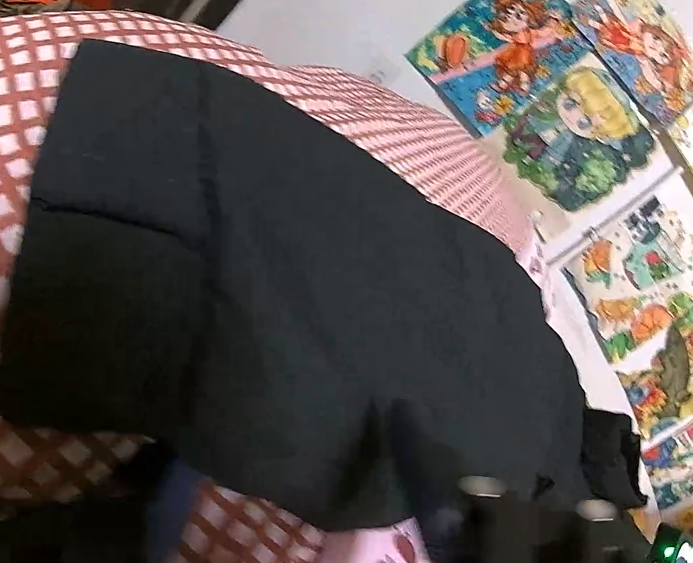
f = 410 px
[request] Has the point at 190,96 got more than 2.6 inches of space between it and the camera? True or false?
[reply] true
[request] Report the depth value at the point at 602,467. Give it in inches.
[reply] roughly 18.2 inches
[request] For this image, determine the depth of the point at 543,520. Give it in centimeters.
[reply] roughly 6.4 centimeters
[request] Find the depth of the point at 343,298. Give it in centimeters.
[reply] roughly 11.6 centimeters
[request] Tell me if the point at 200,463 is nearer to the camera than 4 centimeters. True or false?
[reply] false
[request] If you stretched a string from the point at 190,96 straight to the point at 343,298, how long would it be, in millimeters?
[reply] roughly 70 millimeters
